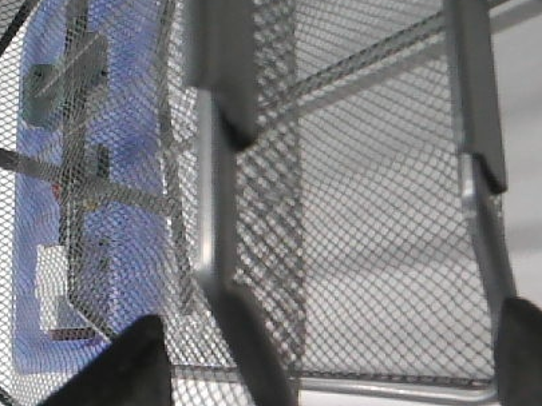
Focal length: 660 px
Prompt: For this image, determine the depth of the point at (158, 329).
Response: About 11 centimetres from the camera.

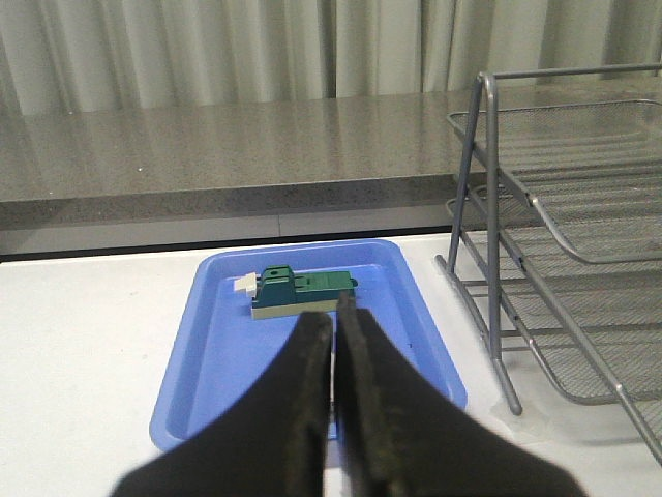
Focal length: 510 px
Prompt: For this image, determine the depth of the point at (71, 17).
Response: About 114 centimetres from the camera.

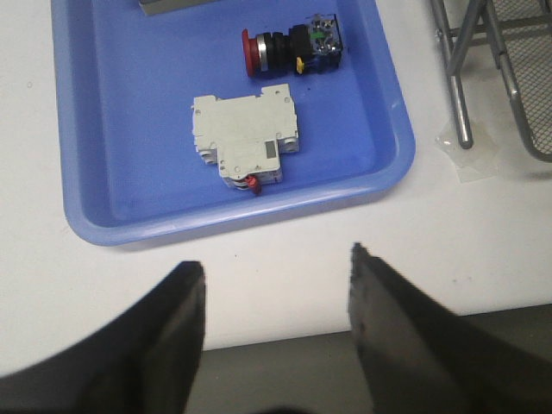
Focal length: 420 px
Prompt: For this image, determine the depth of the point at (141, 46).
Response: About 37 centimetres from the camera.

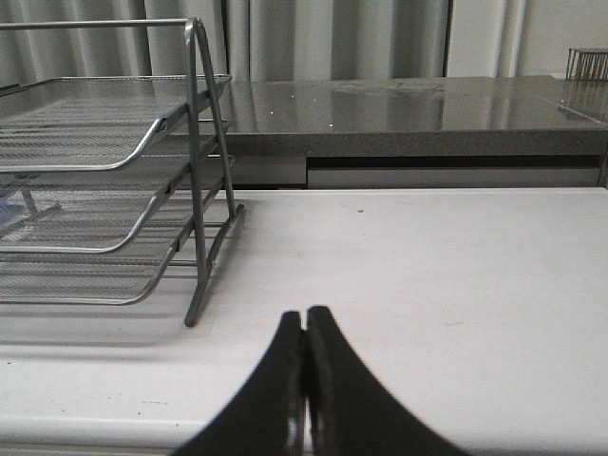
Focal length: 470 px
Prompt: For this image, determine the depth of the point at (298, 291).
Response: About 49 centimetres from the camera.

